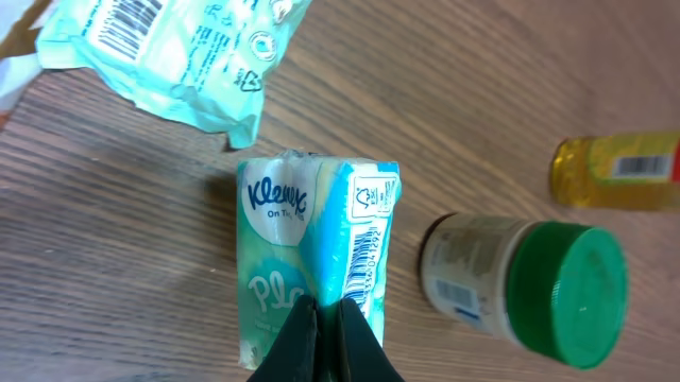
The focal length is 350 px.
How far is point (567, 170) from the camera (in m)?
0.274
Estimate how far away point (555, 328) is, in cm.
14.1
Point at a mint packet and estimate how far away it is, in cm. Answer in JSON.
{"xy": [185, 54], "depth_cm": 13.0}
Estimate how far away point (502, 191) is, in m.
0.253
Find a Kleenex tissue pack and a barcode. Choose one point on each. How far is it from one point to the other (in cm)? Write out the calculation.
Kleenex tissue pack: at (317, 200), depth ≈ 9.0 cm
Barcode: at (123, 27), depth ≈ 12.0 cm
Offset across the image ≈ 9.2 cm
Depth offset = 12.0 - 9.0 = 3.0 cm
Total distance = √(offset across the image² + depth offset²) = √(9.2² + 3.0²) = 9.7 cm
